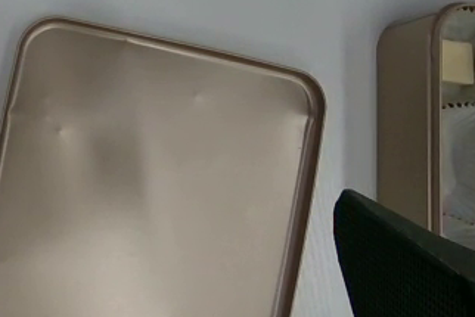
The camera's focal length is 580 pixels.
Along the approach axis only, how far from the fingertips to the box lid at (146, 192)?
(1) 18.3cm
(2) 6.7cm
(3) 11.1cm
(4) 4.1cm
3
